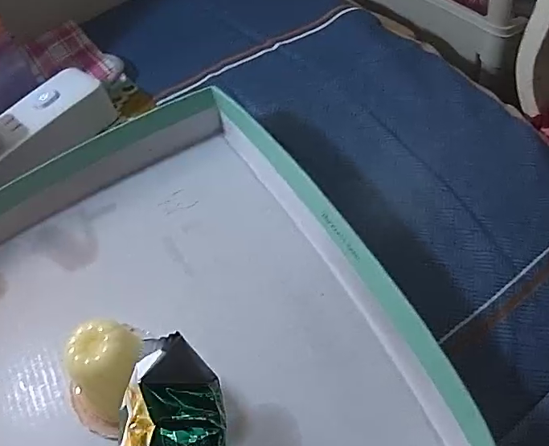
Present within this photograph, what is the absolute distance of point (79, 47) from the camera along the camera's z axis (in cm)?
36.4

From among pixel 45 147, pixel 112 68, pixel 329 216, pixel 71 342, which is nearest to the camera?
pixel 71 342

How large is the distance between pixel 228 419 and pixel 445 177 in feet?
0.55

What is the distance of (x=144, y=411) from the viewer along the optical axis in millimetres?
103

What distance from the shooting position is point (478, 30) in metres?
0.36

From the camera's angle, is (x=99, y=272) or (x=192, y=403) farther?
(x=99, y=272)

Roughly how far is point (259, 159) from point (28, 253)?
0.432ft

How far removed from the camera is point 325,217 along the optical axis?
0.21m

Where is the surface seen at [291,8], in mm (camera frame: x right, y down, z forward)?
(21, -176, 377)

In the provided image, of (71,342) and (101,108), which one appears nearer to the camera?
(71,342)

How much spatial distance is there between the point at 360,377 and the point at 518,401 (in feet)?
0.23

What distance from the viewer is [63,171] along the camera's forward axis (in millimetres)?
246

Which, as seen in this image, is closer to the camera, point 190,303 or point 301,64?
point 190,303

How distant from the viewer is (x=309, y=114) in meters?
0.29

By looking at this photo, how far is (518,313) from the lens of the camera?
205 millimetres

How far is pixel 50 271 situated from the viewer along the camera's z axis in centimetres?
23.1

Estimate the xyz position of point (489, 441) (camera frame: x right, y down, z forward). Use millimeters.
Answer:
(75, 67, 143)

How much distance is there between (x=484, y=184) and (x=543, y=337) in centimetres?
8.8

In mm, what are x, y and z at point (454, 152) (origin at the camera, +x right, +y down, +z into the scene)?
(102, -43, 265)

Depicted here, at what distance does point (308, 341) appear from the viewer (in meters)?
0.20

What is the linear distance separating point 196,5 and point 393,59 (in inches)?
7.00

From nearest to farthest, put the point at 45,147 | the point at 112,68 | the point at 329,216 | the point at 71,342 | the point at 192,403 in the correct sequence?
the point at 192,403, the point at 71,342, the point at 329,216, the point at 45,147, the point at 112,68

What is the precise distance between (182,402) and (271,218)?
5.59 inches
